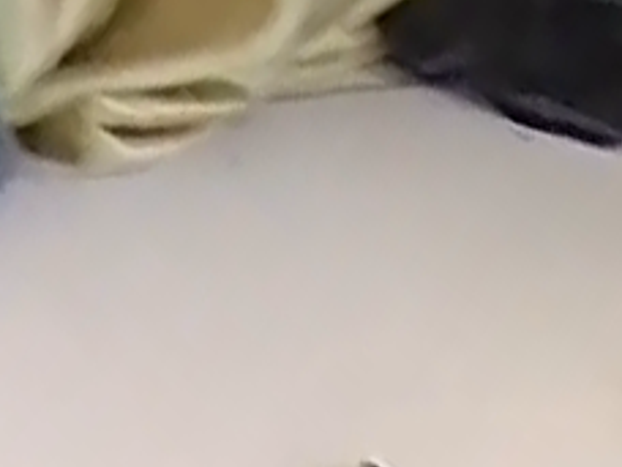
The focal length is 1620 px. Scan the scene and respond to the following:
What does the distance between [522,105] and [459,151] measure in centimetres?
8.8

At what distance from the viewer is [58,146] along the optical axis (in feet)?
3.388

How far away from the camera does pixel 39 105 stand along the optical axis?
100.3cm

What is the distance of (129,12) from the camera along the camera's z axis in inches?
42.64

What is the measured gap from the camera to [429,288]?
1.000 meters

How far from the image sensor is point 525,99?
122.4cm

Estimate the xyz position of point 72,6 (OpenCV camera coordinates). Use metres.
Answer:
(-0.146, -0.139, 0.984)

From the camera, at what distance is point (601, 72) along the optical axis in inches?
50.20

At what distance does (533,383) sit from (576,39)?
0.431 m

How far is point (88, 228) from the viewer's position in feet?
3.127

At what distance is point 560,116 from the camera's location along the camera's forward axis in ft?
3.940

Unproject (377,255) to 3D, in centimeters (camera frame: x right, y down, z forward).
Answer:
(4.1, 1.3, 100.6)

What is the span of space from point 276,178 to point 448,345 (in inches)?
6.21

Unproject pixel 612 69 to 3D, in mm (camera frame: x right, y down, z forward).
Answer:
(233, -127, 1264)

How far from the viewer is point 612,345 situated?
3.045 feet
